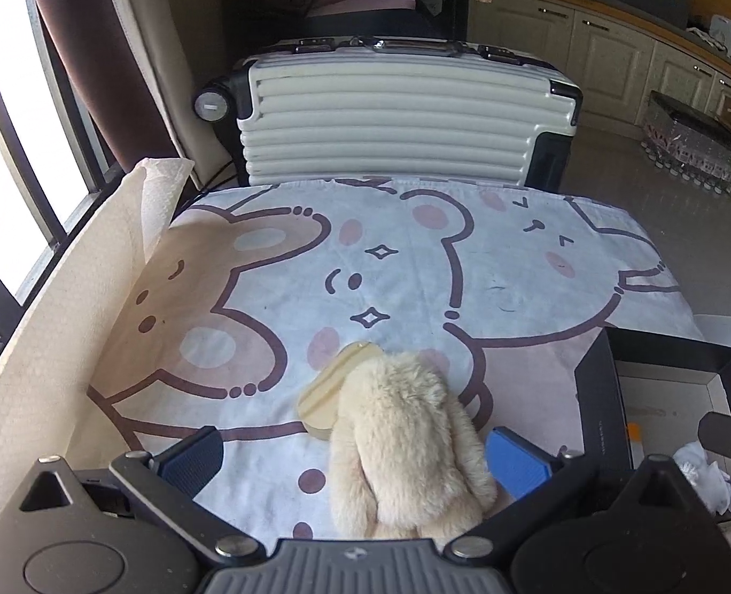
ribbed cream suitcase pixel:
x=393, y=118
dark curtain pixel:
x=88, y=54
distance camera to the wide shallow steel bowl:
no wide shallow steel bowl visible
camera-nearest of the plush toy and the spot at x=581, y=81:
the plush toy
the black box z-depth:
29.1 centimeters
